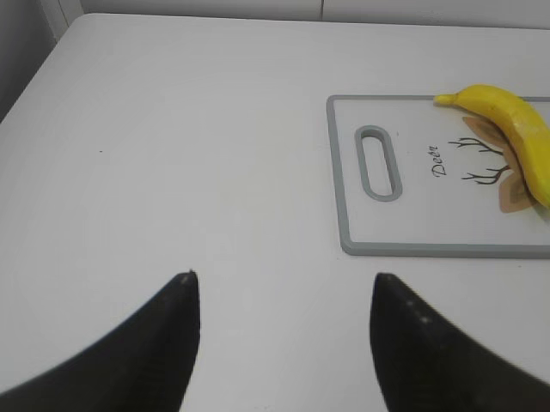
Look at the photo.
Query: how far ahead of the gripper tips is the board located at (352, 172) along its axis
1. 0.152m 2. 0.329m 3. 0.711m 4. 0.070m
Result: 2
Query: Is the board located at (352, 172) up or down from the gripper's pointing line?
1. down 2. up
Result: 1
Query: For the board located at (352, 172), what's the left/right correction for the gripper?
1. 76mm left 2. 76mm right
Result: 2
